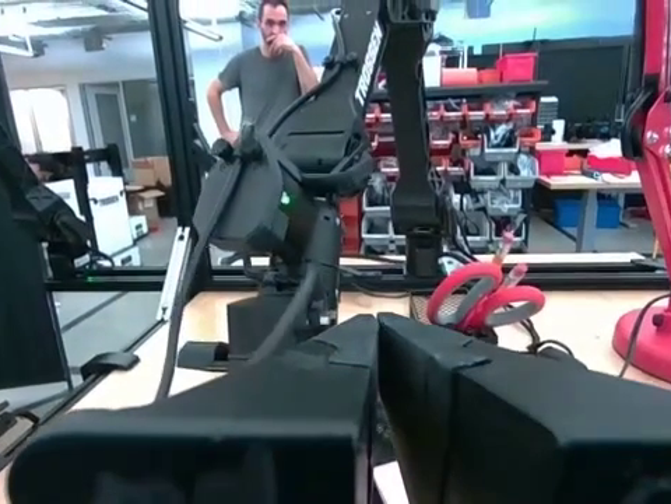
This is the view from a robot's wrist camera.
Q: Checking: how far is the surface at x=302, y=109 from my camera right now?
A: 0.40 m.
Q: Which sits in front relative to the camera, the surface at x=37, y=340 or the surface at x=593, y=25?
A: The surface at x=37, y=340.
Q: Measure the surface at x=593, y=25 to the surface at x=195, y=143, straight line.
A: 3.88 m.
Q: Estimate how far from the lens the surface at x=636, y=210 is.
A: 3.46 m.
